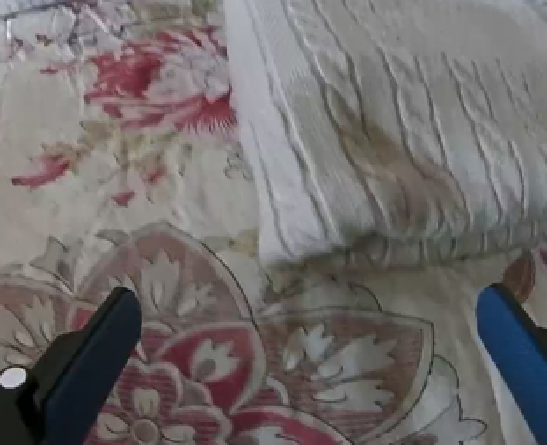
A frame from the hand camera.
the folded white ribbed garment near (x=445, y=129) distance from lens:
0.137 metres
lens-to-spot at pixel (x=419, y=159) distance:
0.136 metres
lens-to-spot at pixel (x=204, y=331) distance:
0.133 metres
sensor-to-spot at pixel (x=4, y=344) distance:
0.126 metres
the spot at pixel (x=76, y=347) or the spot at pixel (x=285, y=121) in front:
the spot at pixel (x=76, y=347)
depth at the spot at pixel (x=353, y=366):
0.127 metres
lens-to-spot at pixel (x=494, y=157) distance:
0.133 metres
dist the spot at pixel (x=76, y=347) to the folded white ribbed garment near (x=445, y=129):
0.136 metres
